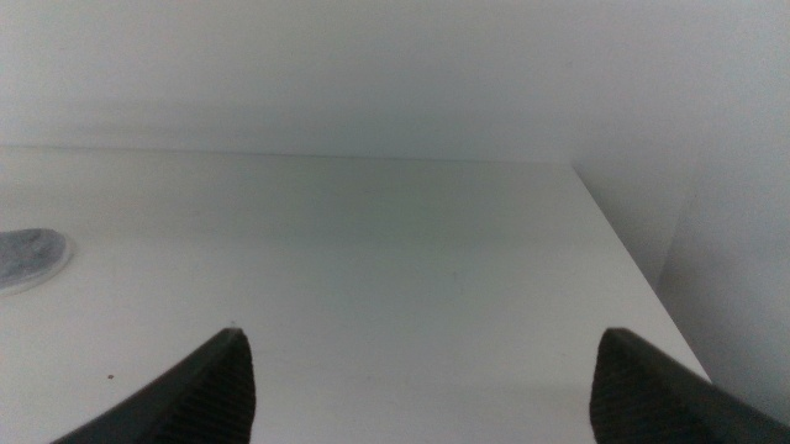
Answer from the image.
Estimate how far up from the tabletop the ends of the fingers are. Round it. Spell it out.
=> sixteen centimetres
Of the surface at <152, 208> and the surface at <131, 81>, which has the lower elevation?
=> the surface at <152, 208>
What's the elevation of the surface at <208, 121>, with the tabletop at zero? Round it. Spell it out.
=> four centimetres
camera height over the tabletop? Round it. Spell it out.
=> twenty-four centimetres
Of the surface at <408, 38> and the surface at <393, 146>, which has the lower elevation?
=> the surface at <393, 146>
